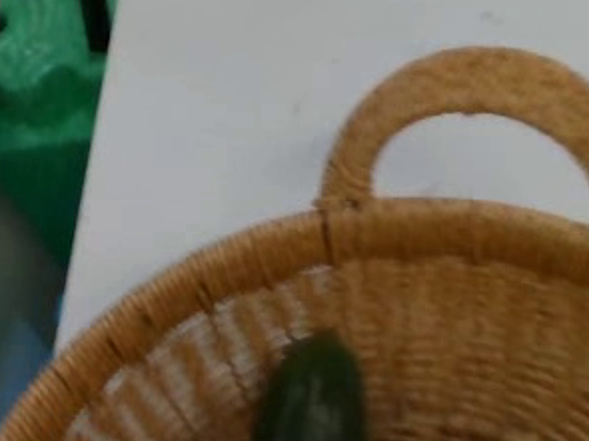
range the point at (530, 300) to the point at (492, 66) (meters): 0.082
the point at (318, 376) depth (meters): 0.405
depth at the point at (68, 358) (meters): 0.399
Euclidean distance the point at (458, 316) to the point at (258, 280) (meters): 0.068
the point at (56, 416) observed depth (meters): 0.397
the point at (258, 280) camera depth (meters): 0.415
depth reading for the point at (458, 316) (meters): 0.414
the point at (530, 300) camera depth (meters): 0.400
